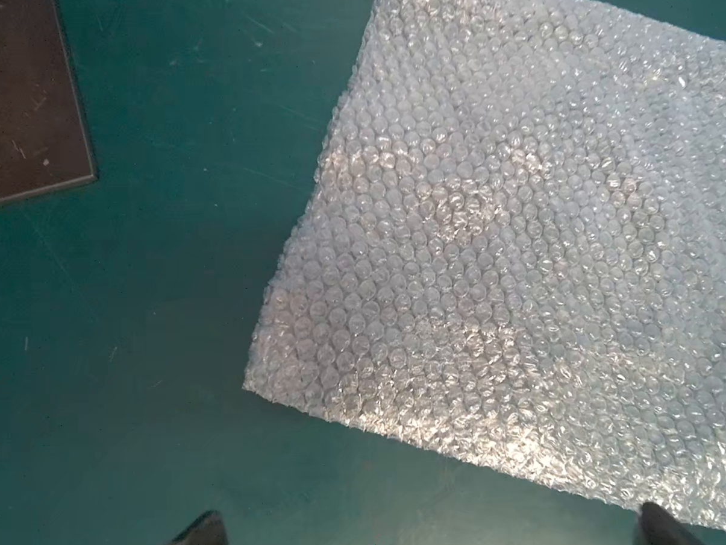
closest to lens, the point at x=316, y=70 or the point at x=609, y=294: point at x=609, y=294
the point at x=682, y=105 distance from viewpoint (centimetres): 23.6
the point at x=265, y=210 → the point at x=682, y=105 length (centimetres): 27.5
